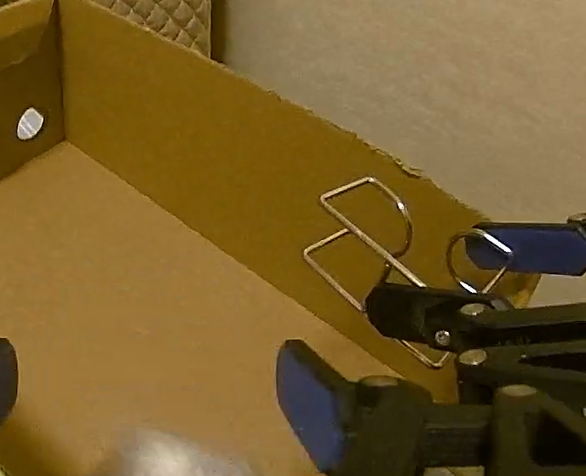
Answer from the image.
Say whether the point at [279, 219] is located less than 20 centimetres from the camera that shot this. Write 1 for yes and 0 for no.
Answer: 0
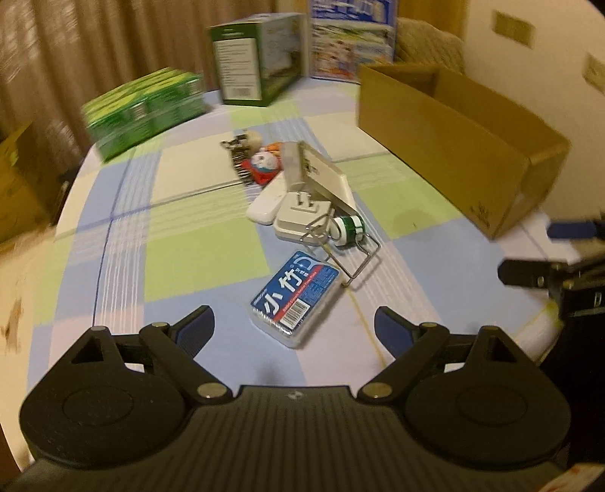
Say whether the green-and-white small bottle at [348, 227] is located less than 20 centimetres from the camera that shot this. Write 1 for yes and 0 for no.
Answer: 0
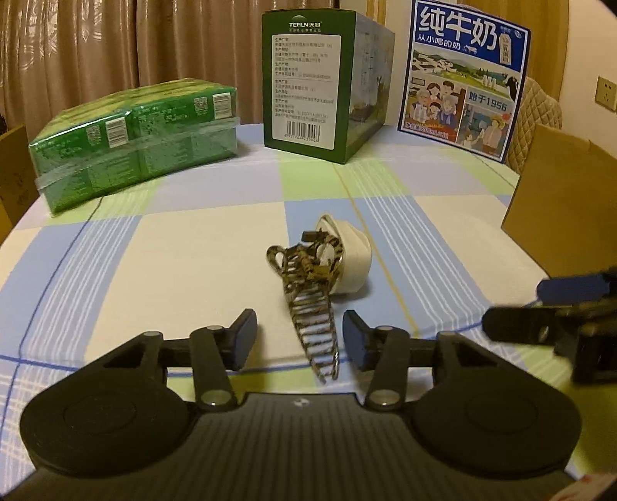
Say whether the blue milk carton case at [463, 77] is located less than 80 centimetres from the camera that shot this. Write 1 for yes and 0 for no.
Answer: 1
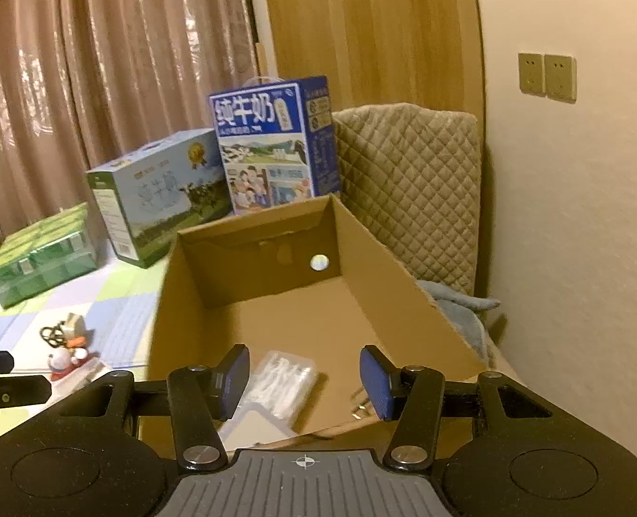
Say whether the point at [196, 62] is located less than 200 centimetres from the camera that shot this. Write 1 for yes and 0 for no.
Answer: 1
